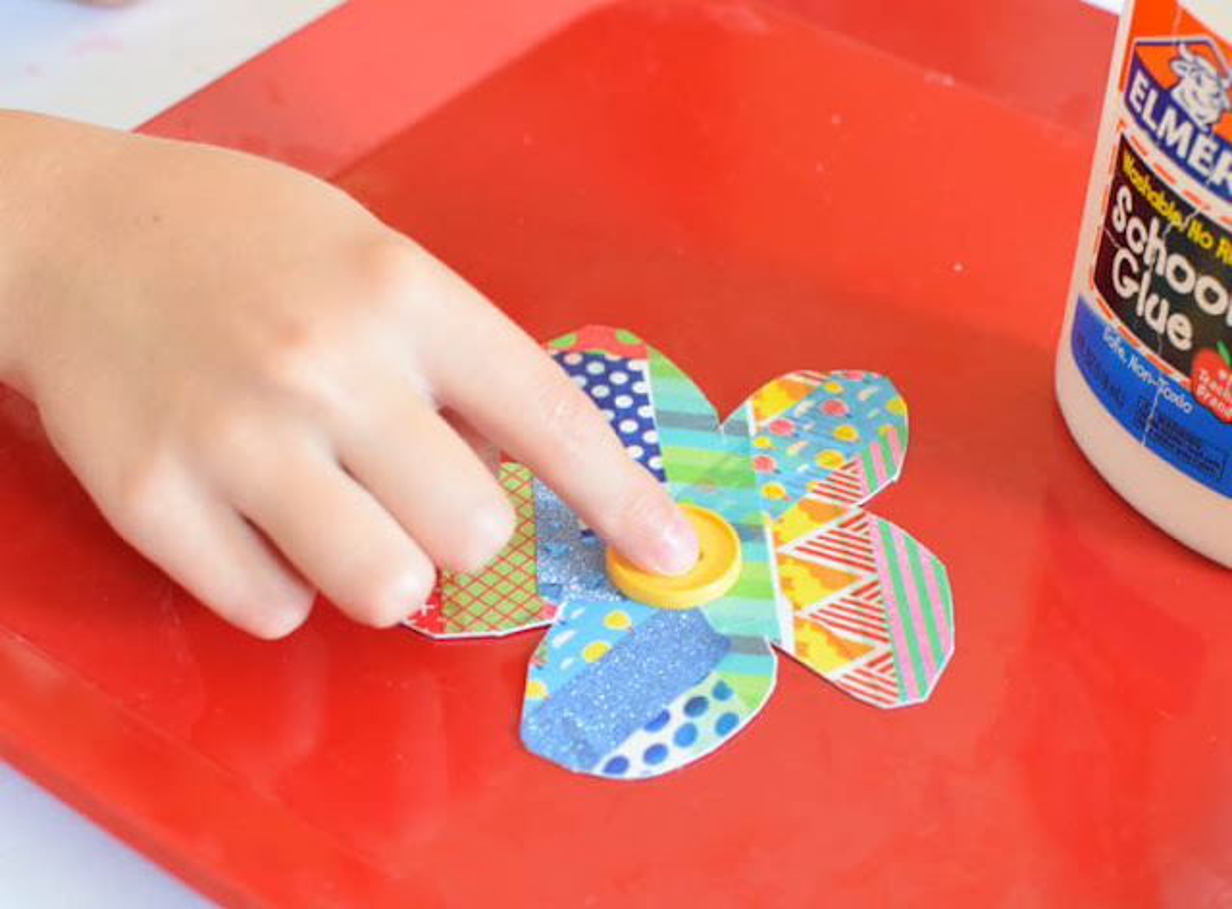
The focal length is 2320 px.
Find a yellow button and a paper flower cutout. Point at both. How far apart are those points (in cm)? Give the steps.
Yellow button: pixel (695, 578), depth ≈ 44.3 cm
Paper flower cutout: pixel (776, 596), depth ≈ 44.4 cm
Gap in the image plane ≈ 1.6 cm
Depth gap = 44.4 - 44.3 = 0.1 cm
Distance = √(gap in the image plane² + depth gap²) = √(1.6² + 0.1²) = 1.6 cm
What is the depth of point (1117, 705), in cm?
42.9
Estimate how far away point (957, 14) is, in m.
0.574
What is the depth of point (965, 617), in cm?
44.3
